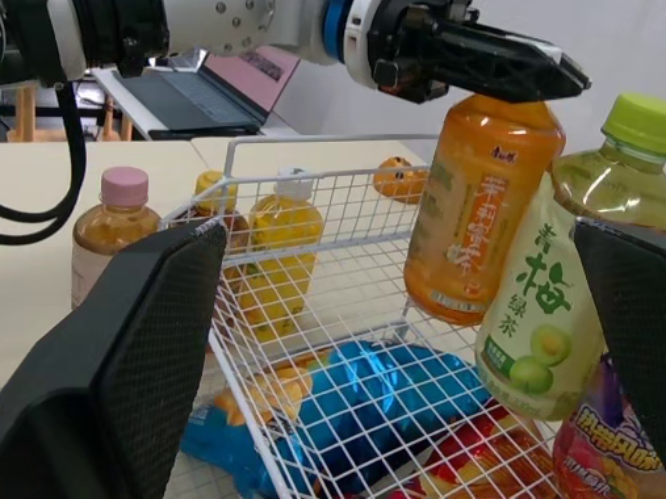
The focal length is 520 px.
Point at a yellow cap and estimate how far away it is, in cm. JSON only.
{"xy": [648, 124], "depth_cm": 20.3}
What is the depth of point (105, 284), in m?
0.070
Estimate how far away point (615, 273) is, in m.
0.091
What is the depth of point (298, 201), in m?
0.424
